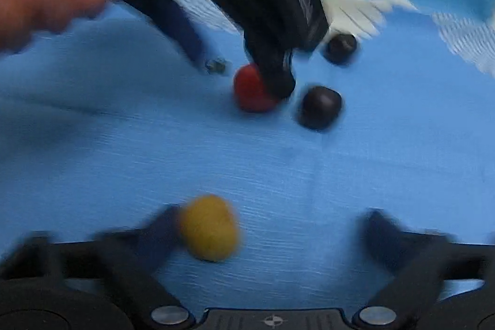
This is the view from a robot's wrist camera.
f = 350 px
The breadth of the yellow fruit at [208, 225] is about 0.024 m.
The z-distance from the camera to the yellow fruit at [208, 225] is 0.139 m.
